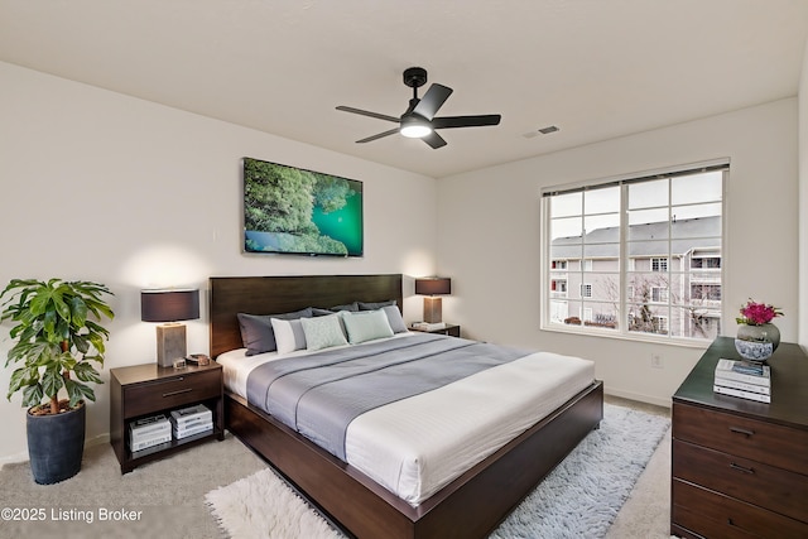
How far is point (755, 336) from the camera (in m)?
2.189
